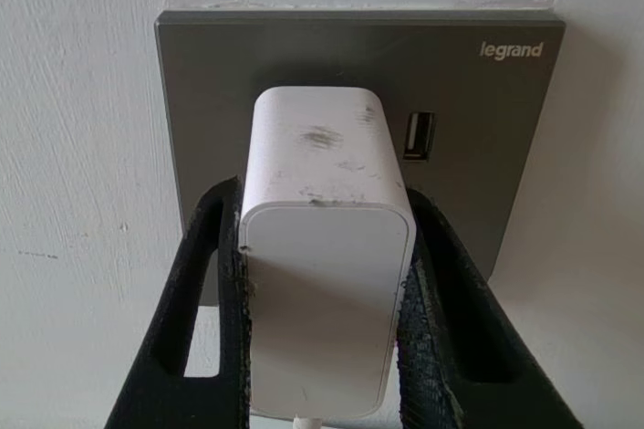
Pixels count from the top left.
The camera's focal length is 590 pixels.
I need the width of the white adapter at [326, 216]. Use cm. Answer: 2.9 centimeters.
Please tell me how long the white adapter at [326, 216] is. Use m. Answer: 0.071 meters.
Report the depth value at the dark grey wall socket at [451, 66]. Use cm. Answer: 12.3 centimeters.
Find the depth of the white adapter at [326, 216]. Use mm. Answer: 98 millimeters.
